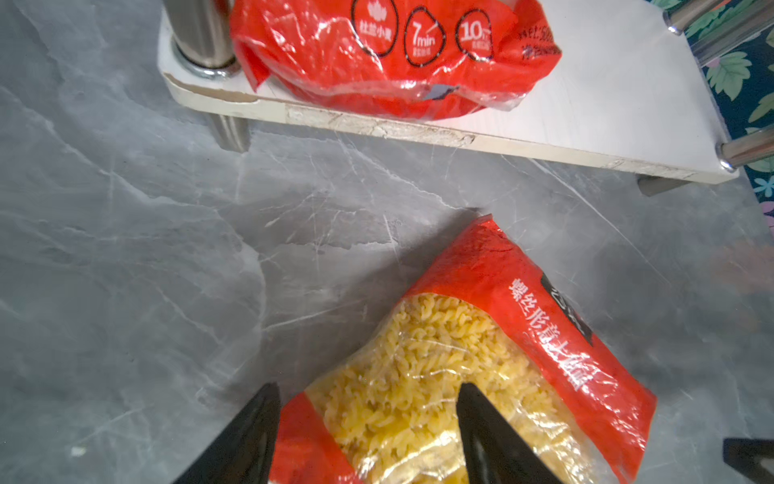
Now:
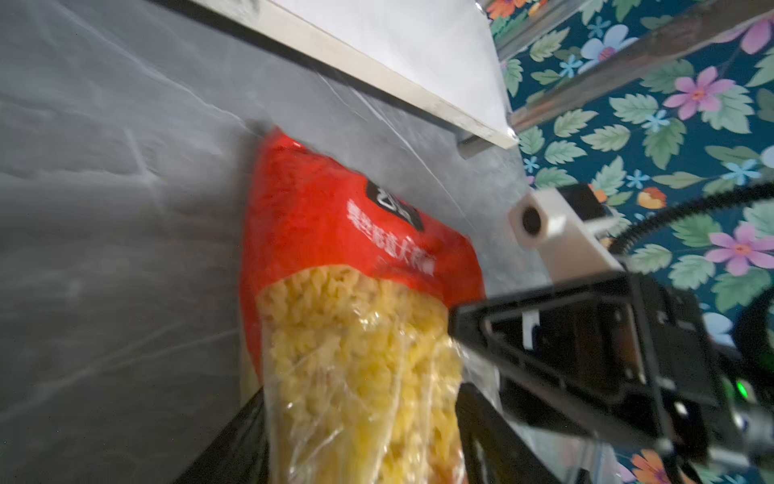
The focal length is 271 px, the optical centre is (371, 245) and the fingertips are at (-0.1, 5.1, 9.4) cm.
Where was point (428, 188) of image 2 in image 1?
[599, 234]
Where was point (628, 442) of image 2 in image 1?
out of view
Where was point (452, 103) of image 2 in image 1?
[636, 157]
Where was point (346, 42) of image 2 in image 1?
[532, 141]
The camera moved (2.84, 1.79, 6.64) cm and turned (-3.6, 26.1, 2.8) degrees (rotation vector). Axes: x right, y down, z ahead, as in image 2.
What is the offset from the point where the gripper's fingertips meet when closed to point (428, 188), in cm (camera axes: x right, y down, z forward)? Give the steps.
Same point in image 1: (599, 234)
Lens distortion: small, but non-square pixels can throw off triangulation
Depth by eye ≈ 29.2 cm
Right of the camera ≈ 6.2 cm
Down from the camera ≈ -5.7 cm
From the fingertips = (right, down, depth) − fingertips = (6.2, -5.7, 29.2) − (-0.1, 5.1, 9.4) = (6.3, -10.8, 19.8) cm
Is that point where the fingertips would close? no
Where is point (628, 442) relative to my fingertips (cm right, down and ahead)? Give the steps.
Same point in image 1: out of view, so can't triangulate
Depth by eye ≈ 9.1 cm
Right of the camera ≈ 8.7 cm
Down from the camera ≈ 6.2 cm
From the fingertips = (right, down, depth) − fingertips = (8.7, 6.2, 9.1) − (-0.1, 5.1, 9.4) = (8.8, 1.1, -0.3) cm
Is that point where the fingertips would close? no
